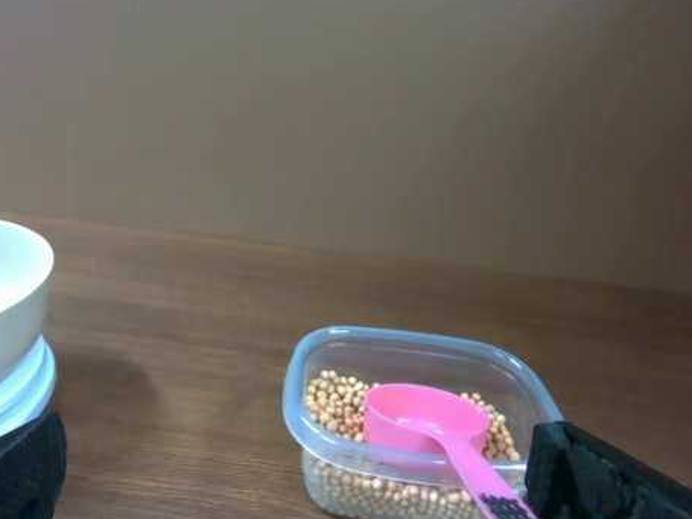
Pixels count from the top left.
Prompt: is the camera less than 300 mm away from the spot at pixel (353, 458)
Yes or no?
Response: Yes

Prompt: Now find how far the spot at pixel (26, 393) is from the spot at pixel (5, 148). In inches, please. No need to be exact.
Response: 16 in

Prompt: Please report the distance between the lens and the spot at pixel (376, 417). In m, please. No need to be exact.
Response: 0.28 m

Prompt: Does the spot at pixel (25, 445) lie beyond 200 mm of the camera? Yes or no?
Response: No

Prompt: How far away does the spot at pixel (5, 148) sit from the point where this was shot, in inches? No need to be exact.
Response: 22 in

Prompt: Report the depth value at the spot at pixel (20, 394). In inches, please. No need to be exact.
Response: 11 in

